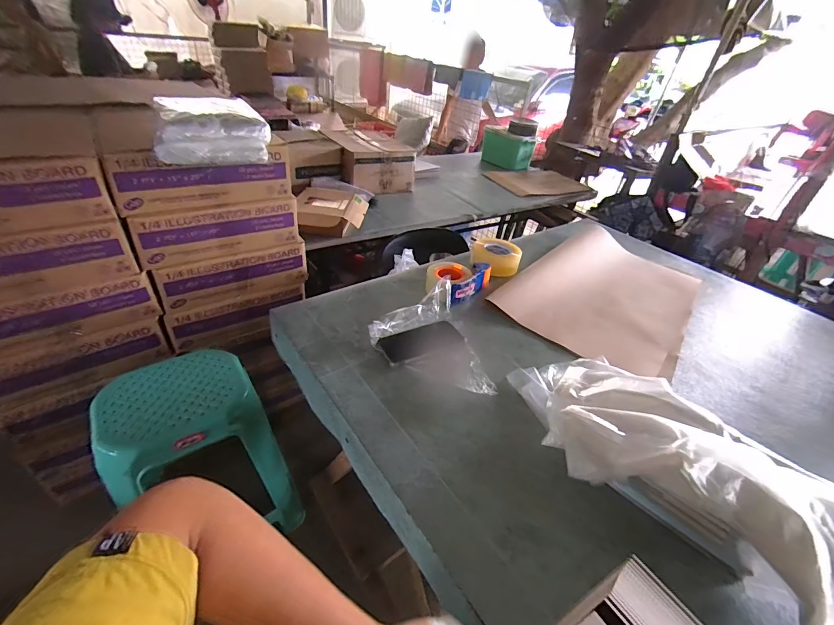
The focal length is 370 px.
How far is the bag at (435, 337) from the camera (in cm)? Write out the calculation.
Edges: (442, 279), (492, 395)
Actual span ≈ 25.1 cm
Span in pixels = √((492 − 442)² + (395 − 279)²) = 126 px
Distance = focal length × actual span ÷ span in pixels = 370 × 25.1 ÷ 126 = 73.7 cm
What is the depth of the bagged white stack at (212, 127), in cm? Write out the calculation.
Edges: (155, 134), (271, 134)
Actual span ≈ 31.2 cm
Span in pixels = 271 − 155 = 116 px
Distance = focal length × actual span ÷ span in pixels = 370 × 31.2 ÷ 116 = 99.5 cm
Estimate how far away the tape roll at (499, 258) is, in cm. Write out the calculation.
Edges: (470, 258), (521, 258)
Actual span ≈ 14.6 cm
Span in pixels = 521 − 470 = 51 px
Distance = focal length × actual span ÷ span in pixels = 370 × 14.6 ÷ 51 = 105.9 cm
